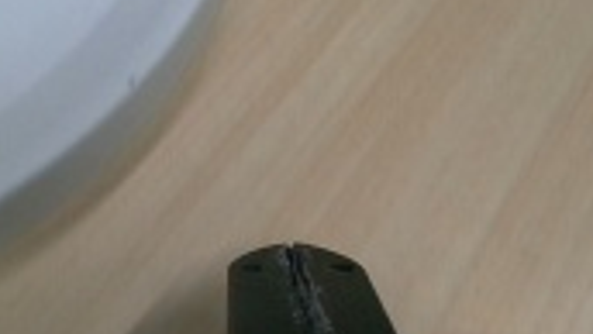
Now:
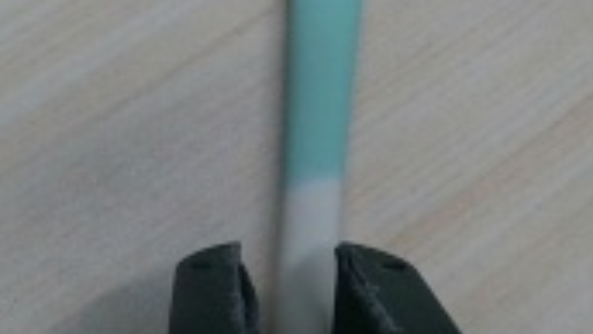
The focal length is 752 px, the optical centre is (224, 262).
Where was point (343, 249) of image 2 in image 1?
on the gripper
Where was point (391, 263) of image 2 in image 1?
on the gripper
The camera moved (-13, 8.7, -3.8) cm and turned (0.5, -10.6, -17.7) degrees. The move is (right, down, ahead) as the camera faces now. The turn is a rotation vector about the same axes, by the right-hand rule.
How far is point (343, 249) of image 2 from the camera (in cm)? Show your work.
Match in image 1: it moves with the camera, so can't triangulate
Estimated depth ≈ 9.6 cm
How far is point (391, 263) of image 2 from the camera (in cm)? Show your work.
Match in image 1: it moves with the camera, so can't triangulate
Estimated depth ≈ 9.3 cm
